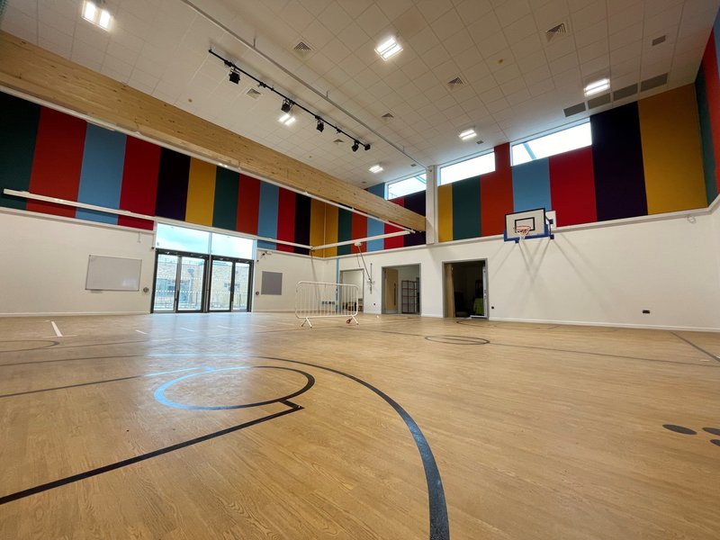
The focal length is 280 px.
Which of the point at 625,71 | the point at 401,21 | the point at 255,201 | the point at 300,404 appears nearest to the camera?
the point at 300,404

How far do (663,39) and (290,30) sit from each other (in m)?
6.89

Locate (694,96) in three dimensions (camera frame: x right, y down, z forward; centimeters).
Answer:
(736, -381, 618)

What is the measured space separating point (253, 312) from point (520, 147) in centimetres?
1063

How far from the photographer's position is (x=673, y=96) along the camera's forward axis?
6379mm

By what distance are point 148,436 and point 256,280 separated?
1059cm

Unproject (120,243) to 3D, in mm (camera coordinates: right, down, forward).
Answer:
(-7028, -778, 8227)

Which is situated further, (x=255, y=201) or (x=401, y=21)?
(x=255, y=201)

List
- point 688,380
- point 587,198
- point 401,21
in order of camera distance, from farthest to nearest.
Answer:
point 587,198, point 401,21, point 688,380

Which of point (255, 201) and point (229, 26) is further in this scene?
point (255, 201)

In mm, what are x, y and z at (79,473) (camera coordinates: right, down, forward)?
(-900, 654, 901)

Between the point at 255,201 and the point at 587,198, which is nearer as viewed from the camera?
the point at 587,198

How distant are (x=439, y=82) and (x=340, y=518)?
24.9ft

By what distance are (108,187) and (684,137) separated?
573 inches

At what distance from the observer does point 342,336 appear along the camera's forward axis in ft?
14.5

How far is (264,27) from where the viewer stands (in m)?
5.09

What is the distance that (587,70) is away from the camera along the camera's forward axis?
5938 millimetres

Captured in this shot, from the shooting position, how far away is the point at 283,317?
8.45 m

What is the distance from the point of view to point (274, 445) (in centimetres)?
111

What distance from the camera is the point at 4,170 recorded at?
6.73 metres

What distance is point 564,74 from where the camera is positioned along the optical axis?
6.02 metres

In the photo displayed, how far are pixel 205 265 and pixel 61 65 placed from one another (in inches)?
295

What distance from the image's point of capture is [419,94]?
6.63 m
